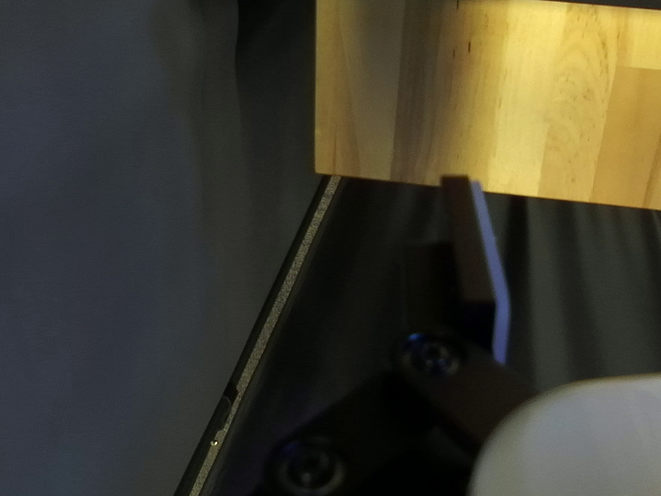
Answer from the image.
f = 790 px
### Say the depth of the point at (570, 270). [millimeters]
The camera is 704 mm from the point at (570, 270).

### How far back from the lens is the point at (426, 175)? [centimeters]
I'd say 53.6 cm.

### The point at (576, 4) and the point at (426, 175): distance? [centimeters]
~14.8 cm

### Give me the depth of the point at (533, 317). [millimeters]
Around 666 mm.

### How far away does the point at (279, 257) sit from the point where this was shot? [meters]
It's 0.790 m away.

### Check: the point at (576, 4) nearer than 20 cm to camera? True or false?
False

